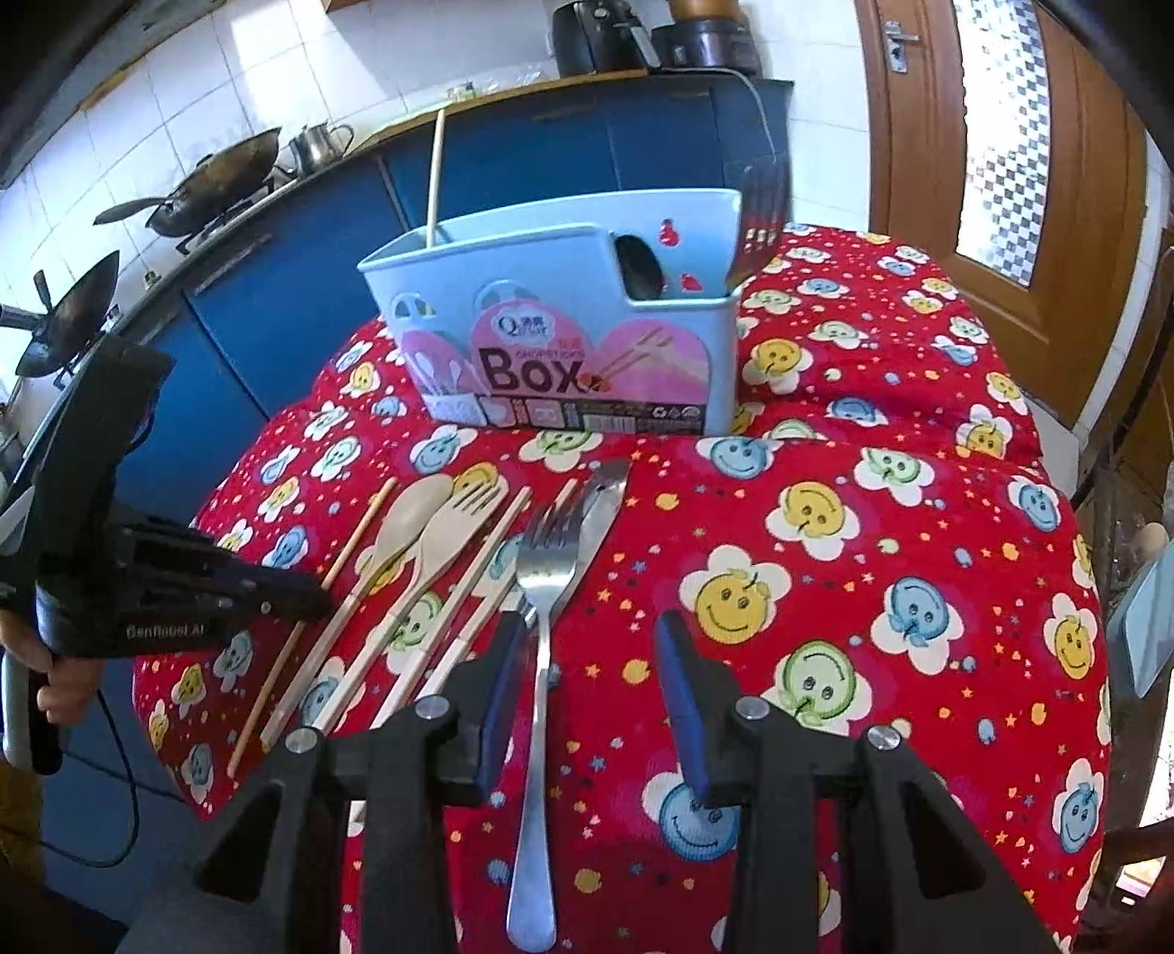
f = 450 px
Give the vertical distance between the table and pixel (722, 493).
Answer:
0mm
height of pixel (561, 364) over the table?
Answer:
38mm
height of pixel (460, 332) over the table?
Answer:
61mm
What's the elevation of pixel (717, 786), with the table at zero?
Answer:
69mm
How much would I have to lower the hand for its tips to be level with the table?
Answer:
28mm
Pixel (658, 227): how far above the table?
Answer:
81mm
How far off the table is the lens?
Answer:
149mm
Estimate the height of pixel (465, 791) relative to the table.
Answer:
80mm
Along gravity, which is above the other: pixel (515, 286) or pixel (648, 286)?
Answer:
pixel (515, 286)
